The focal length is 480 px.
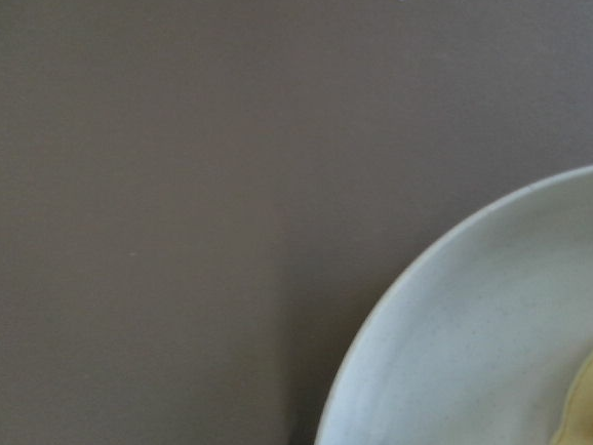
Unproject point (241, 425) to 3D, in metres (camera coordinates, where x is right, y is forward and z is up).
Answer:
(-0.018, 0.155, -0.066)

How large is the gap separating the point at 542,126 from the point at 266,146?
9.5 centimetres

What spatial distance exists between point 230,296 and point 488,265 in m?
0.084

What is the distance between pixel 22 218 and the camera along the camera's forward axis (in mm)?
163

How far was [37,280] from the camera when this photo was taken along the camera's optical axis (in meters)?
0.161

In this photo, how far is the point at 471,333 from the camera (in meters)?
0.151

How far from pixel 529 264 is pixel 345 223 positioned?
6.0cm

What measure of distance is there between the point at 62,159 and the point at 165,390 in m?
0.085

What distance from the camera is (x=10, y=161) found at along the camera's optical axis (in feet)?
0.542

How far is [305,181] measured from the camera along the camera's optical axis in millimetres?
162

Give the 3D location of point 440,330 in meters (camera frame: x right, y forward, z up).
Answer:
(0.046, 0.150, -0.034)

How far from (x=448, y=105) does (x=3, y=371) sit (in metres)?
0.174

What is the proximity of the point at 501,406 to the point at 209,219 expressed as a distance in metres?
0.113

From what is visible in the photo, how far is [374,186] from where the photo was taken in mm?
161

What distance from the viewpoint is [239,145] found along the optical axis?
6.44 inches

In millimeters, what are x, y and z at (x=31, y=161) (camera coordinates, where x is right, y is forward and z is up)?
(-90, 165, 21)

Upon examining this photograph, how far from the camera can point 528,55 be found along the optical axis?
16.4 cm

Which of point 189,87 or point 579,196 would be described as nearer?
point 579,196

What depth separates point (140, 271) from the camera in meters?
0.160
